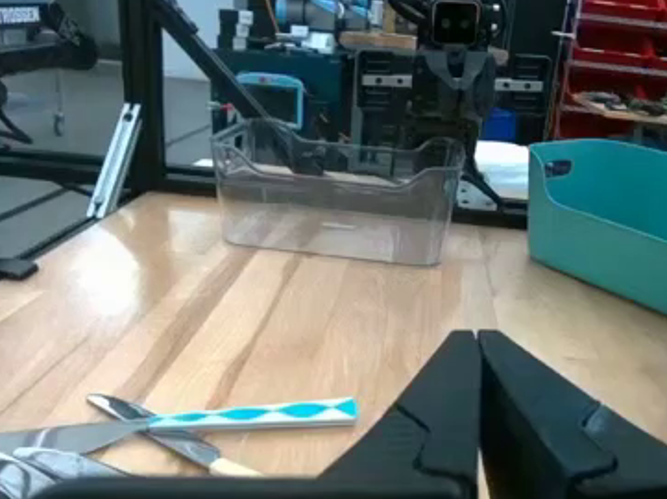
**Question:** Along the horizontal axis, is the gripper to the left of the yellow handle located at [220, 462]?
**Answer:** No

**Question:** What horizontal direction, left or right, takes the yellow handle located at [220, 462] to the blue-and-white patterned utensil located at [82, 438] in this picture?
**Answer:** Left

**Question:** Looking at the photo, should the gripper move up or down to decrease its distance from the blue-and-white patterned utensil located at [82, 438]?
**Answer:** Down

